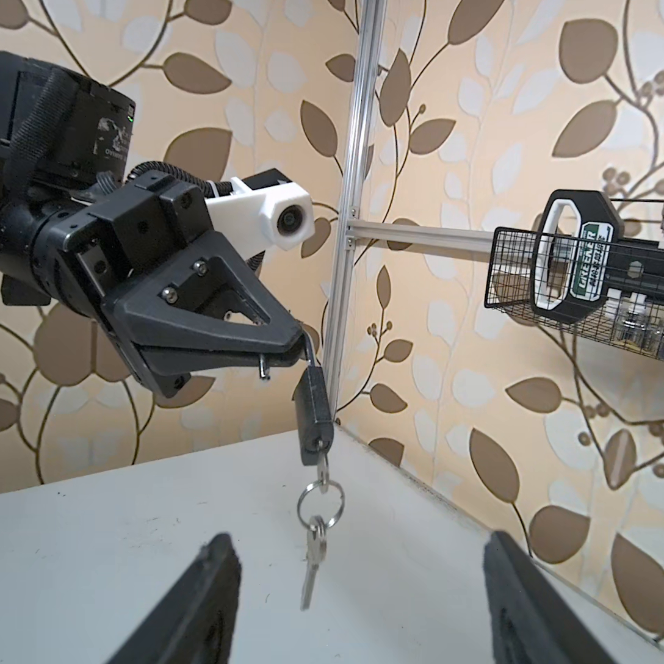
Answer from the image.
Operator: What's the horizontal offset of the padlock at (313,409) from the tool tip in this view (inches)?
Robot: Left by 0.8 in
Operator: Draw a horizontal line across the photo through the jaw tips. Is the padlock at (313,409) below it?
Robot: No
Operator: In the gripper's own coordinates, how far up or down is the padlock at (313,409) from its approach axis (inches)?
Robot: Down by 0.8 in
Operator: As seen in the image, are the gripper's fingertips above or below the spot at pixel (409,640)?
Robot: Above
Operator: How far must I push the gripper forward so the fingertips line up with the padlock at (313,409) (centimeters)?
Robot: 7.7 cm
